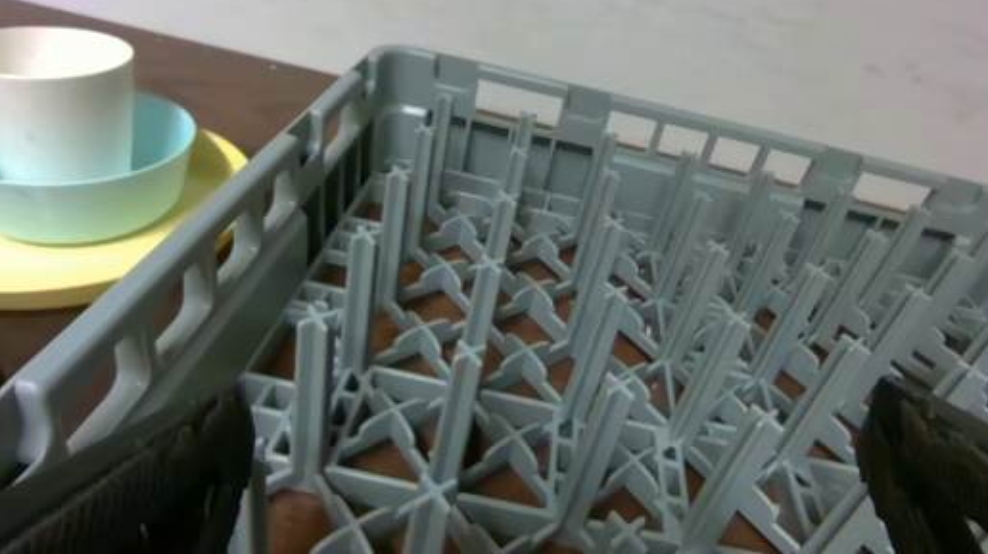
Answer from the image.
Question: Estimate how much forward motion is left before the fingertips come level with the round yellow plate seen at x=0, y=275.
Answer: 18.3 centimeters along the approach axis.

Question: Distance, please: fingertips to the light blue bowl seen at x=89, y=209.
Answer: 31.5 centimeters from the fingertips.

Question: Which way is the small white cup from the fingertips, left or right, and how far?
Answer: For the small white cup: 25.5 centimeters left.

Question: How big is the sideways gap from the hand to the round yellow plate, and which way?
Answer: Best guess: 26.5 centimeters left.

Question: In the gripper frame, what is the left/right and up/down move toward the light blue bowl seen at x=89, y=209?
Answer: Move 23.0 centimeters left and 5.9 centimeters down.

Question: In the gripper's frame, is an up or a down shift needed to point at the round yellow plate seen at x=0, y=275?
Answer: It's down.

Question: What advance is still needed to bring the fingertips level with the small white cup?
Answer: The small white cup: 21.9 centimeters.

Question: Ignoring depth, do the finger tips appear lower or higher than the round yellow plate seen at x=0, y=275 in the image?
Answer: The finger tips are lower in the image.

